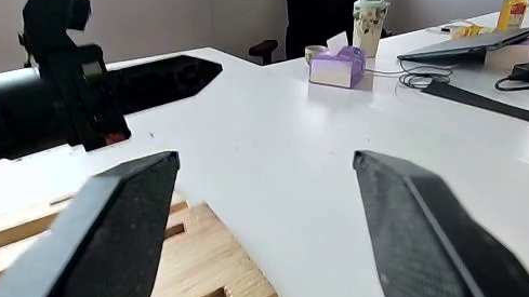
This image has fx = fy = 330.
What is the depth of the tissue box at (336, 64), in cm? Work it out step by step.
Physical size: about 11.8 cm
Endpoints: (310, 61), (364, 69)
Size in the image = sqrt((364 - 310)^2 + (69 - 61)^2) = 55 px
Depth = focal length * physical size / size in the image = 330 * 11.8 / 55 = 70.8 cm
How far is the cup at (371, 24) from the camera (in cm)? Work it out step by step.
Physical size: about 7.6 cm
Endpoints: (354, 20), (382, 28)
Size in the image = sqrt((382 - 354)^2 + (28 - 20)^2) = 29 px
Depth = focal length * physical size / size in the image = 330 * 7.6 / 29 = 86.5 cm
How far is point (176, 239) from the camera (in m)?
0.29
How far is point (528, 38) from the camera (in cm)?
81.8
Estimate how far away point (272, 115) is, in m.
0.59
